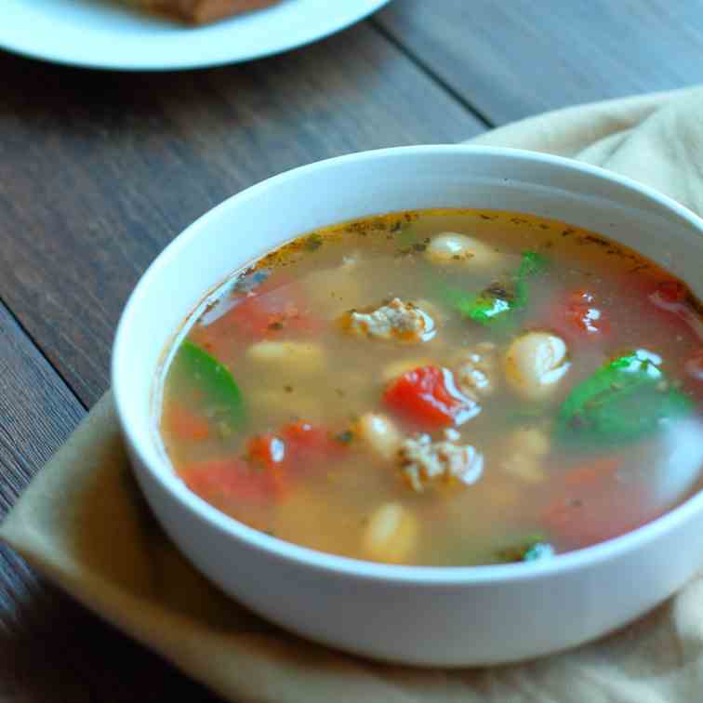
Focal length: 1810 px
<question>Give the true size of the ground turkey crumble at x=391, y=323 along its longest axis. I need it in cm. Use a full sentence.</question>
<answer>Lengthwise, the ground turkey crumble at x=391, y=323 comes in at around 2.0 centimeters.</answer>
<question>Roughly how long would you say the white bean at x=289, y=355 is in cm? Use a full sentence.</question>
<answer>In the real world, the longest dimension of the white bean at x=289, y=355 is about 1.7 centimeters.</answer>
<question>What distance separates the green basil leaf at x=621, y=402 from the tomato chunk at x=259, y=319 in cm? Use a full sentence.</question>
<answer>Taking depth into account, the green basil leaf at x=621, y=402 and the tomato chunk at x=259, y=319 are 8.2 centimeters apart.</answer>
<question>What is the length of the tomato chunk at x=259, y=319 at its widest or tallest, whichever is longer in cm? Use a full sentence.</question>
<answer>At its longest, the tomato chunk at x=259, y=319 measures roughly 2.7 centimeters.</answer>
